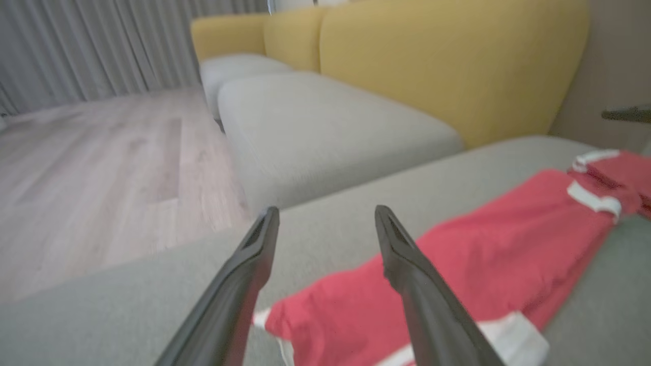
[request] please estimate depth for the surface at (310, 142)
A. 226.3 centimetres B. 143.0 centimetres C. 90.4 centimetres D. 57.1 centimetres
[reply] D
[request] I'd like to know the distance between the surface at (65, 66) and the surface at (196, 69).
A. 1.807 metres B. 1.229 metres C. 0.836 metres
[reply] B
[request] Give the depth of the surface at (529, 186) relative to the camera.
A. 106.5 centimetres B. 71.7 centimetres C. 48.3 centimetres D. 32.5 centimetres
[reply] D
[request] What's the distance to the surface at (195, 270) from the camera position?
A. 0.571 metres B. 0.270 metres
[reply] B
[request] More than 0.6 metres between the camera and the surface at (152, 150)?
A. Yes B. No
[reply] A
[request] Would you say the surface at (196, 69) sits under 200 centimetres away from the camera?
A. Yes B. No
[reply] B
